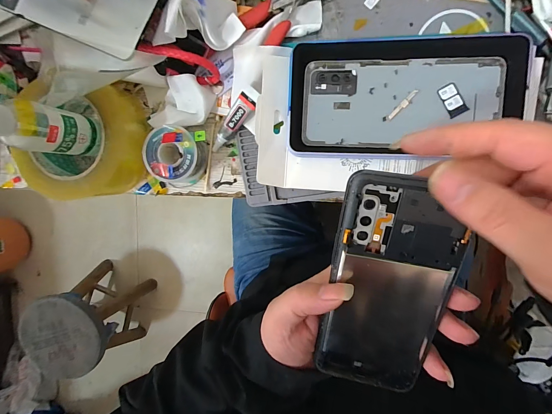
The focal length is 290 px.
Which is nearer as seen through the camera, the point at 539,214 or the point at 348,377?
the point at 539,214

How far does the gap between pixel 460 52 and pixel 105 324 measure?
1.101 metres

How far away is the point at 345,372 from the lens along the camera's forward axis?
22.2cm

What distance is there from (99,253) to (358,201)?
138.5cm

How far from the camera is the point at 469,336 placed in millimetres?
179

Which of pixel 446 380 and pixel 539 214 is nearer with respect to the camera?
pixel 539 214

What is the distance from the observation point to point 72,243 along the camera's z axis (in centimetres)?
125.4

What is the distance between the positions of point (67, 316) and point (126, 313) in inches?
9.68

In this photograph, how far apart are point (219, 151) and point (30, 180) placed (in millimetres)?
188

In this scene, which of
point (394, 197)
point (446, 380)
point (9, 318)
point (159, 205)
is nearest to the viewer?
point (394, 197)

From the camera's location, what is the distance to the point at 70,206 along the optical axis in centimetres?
122.1

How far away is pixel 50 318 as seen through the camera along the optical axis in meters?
0.866

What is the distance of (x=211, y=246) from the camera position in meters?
1.137

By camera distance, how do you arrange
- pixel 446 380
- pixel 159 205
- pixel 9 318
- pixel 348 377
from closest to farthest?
1. pixel 446 380
2. pixel 348 377
3. pixel 159 205
4. pixel 9 318

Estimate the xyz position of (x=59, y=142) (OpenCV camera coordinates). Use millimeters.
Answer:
(-184, -55, 244)

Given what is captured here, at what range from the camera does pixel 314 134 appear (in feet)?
0.843

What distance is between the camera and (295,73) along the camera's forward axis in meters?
0.252

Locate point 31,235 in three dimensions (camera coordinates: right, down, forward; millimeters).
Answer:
(-1053, 124, 1233)

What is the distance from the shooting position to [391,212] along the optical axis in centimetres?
17.0

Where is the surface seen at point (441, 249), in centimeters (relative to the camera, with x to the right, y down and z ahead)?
(9.9, 2.6, 17.1)

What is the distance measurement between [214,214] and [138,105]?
831 millimetres

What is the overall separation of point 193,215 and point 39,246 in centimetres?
73.7

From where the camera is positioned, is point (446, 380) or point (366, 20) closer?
point (446, 380)
